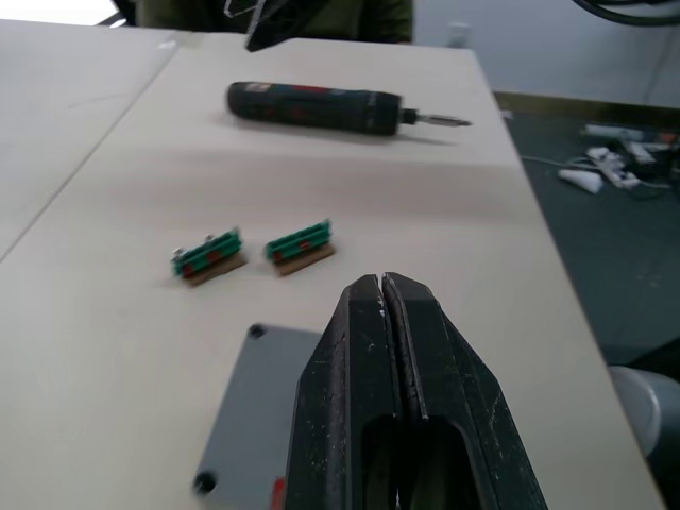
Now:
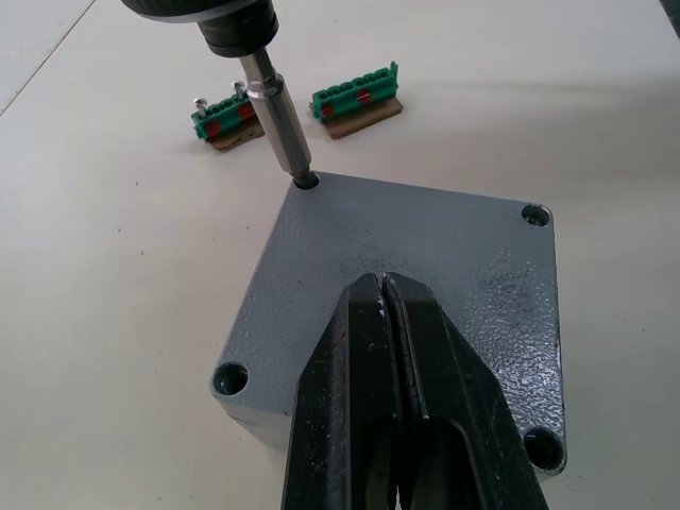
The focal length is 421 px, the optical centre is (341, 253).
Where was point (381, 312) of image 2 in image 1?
on the gripper
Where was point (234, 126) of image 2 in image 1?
[205, 267]
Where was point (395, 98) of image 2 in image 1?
[329, 243]
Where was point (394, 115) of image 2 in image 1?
[328, 256]
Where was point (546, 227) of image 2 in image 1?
hidden
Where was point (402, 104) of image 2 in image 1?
[334, 247]
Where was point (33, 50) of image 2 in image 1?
[38, 196]
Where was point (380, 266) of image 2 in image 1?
hidden
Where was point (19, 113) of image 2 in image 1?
[25, 251]
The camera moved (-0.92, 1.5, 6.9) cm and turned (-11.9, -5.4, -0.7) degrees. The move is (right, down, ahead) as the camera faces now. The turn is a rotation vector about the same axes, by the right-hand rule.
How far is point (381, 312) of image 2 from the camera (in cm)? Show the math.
Same point in image 1: it moves with the camera, so can't triangulate
Estimated depth ≈ 8.1 cm
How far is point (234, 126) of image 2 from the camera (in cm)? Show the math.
Same point in image 1: (205, 267)
Lens distortion: small
With the camera's turn undone = (205, 267) rotated by (11.9, 5.4, 0.7) degrees = (246, 178)
Parallax in y = 178 − 126 = 52 px
Pixels from centre = 178 − 253 = -75 px
Depth = (focal length × move down − pixels from centre × move ahead) ÷ parallax = (421 × 1.5 − (-75) × 6.9) ÷ 52 = (631.5 − (-517.5)) ÷ 52 = 1149 ÷ 52 = 22.1 cm
